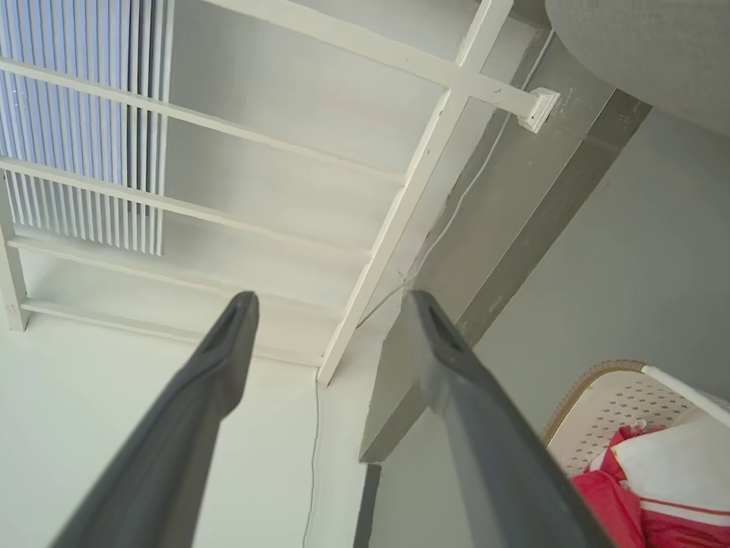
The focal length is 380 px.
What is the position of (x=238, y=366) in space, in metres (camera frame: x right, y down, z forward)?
(-0.031, 0.023, 0.088)

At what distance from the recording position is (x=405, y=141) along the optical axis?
0.955 m

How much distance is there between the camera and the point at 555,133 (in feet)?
2.161

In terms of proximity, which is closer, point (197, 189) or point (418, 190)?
point (418, 190)

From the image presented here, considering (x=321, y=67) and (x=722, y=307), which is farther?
(x=321, y=67)

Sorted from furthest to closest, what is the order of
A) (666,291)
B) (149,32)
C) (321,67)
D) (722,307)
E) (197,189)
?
1. (197,189)
2. (321,67)
3. (149,32)
4. (666,291)
5. (722,307)

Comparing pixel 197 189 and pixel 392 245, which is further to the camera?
pixel 197 189

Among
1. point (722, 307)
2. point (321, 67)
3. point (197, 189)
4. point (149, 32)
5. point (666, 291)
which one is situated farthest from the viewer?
point (197, 189)

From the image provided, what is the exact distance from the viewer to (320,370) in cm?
105.1

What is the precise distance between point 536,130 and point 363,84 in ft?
1.308

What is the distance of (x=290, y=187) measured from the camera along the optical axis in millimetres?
993

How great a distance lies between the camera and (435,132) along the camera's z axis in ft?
2.289

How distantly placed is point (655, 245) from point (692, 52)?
1.233ft

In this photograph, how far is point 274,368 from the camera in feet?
3.423

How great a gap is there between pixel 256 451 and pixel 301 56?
1.016 metres

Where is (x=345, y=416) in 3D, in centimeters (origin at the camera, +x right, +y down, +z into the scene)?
(-5.6, 42.3, 110.2)

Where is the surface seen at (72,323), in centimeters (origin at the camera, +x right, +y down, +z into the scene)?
(-77.7, 13.2, 89.7)

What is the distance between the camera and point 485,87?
2.181ft

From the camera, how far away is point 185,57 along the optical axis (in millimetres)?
789

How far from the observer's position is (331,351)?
3.311 feet

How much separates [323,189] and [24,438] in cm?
99.1

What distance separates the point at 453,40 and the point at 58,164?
920 mm

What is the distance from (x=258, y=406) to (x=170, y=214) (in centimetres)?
59.7
